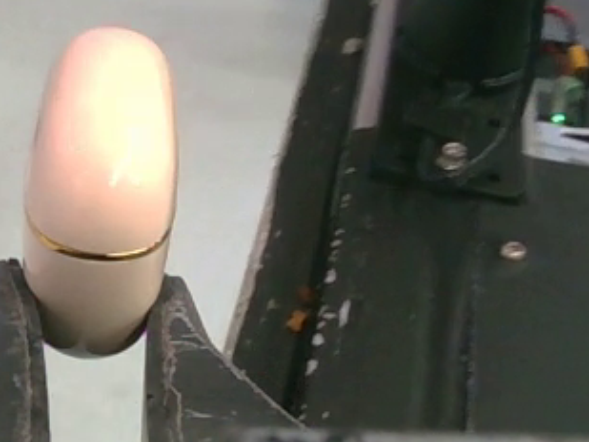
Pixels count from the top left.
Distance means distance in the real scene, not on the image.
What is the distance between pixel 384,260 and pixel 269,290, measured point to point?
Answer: approx. 51 mm
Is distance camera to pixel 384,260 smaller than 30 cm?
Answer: no
